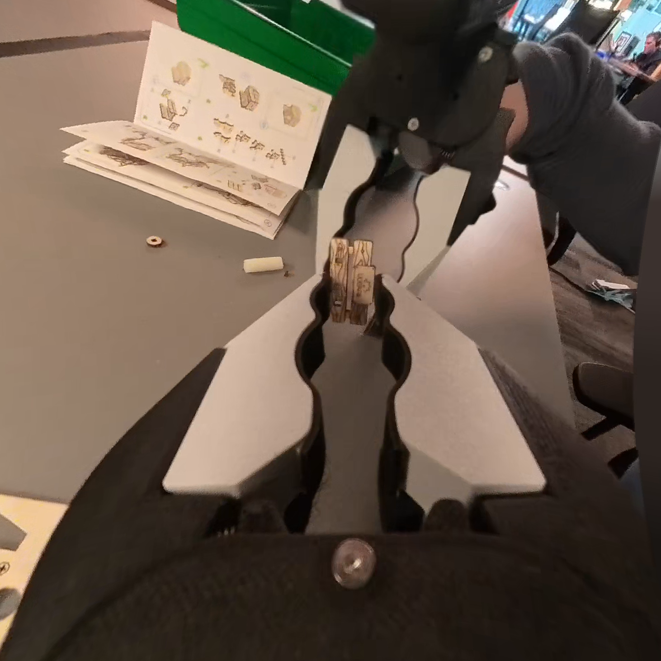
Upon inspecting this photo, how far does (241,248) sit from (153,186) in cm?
8.7

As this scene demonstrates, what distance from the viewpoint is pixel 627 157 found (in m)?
0.229

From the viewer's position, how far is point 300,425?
0.076 m

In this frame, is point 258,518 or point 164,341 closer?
point 258,518

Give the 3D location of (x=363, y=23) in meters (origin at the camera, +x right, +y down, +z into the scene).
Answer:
(0.045, -0.407, 0.462)

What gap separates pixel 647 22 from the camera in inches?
165.25

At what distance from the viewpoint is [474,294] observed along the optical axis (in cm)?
32.5

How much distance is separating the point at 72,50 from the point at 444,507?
22.10 inches

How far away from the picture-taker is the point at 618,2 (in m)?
4.049

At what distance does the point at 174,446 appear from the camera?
0.241ft

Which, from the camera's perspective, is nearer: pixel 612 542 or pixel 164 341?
pixel 612 542

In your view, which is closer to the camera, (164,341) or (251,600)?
(251,600)

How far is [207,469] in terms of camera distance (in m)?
0.069

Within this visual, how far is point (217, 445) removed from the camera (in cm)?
7.3

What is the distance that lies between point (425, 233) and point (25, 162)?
288mm

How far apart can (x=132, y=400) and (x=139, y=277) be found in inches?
3.36

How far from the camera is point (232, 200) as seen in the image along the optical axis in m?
0.297

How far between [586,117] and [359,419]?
0.239 metres

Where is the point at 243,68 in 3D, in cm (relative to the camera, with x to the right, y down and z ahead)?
(-7.6, -23.3, 31.9)

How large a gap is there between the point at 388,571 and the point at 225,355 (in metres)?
0.062

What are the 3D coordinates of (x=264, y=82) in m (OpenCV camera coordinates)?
(-0.058, -0.223, 0.321)
